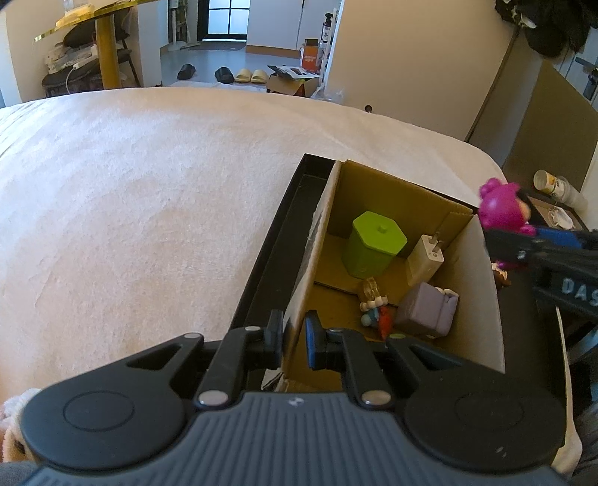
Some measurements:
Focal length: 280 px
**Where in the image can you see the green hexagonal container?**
column 376, row 243

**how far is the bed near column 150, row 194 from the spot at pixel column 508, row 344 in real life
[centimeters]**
Approx. 44.4 cm

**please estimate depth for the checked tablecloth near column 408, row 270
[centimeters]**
Checked tablecloth not found

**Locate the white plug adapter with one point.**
column 424, row 260

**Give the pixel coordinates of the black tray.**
column 277, row 239

